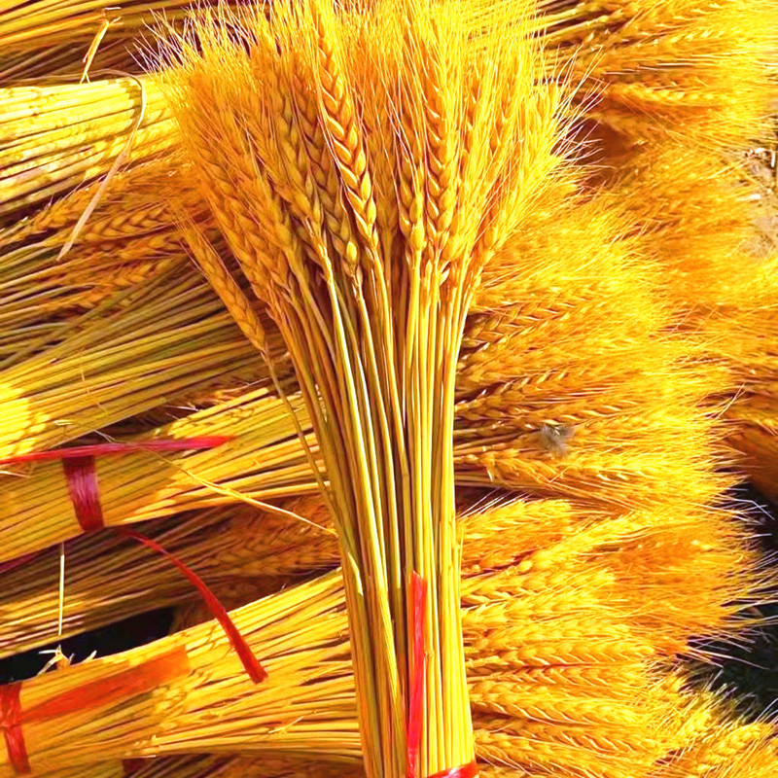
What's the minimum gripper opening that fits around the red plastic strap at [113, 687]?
Looks like 1.4cm.
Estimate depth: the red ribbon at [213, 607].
It's about 73.1cm away.
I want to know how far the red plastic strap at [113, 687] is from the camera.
74.2cm or so.
